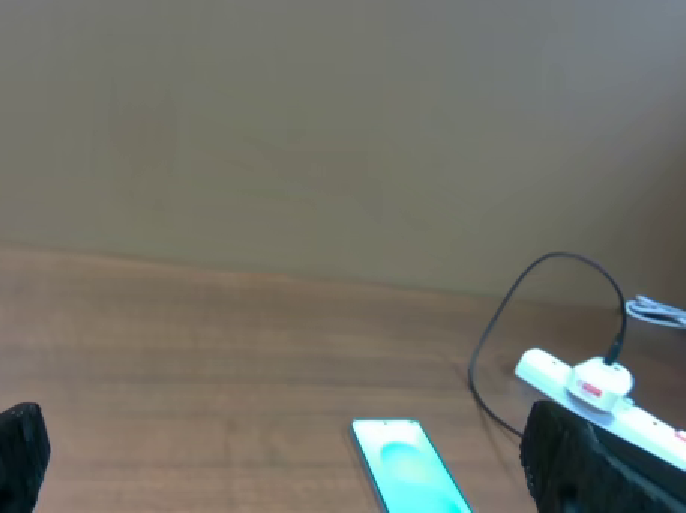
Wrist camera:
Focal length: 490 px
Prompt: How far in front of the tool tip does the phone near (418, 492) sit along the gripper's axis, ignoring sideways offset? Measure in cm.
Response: Approximately 18.6 cm.

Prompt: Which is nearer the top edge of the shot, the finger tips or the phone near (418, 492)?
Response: The finger tips.

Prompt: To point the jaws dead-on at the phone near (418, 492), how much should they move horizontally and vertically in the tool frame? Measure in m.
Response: 0.102 m right; 0.258 m down.

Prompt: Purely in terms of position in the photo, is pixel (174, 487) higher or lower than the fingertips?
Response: Lower.

